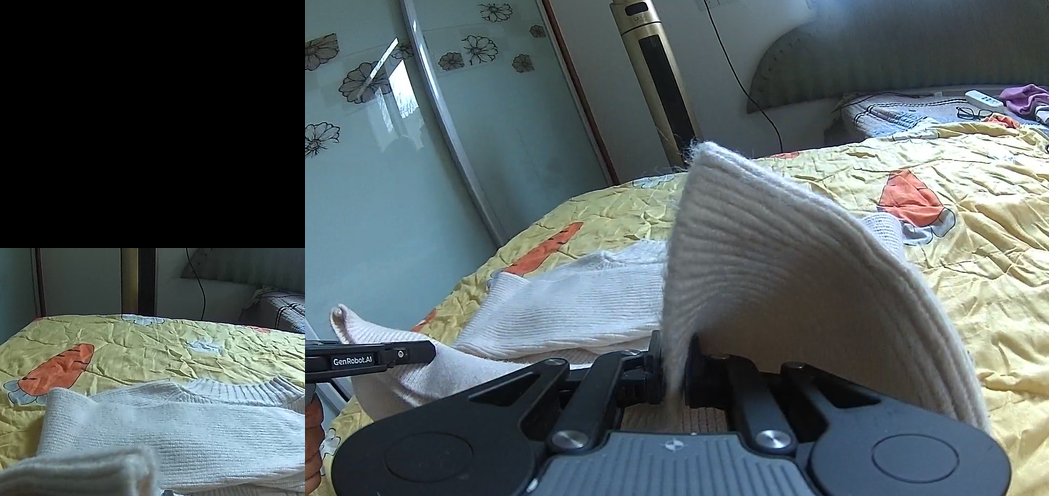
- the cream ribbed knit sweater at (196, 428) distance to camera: 0.314 meters
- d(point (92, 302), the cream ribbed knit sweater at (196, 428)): 1.340 meters
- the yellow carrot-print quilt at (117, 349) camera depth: 0.564 meters
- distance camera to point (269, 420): 0.333 meters
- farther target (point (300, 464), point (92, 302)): point (92, 302)
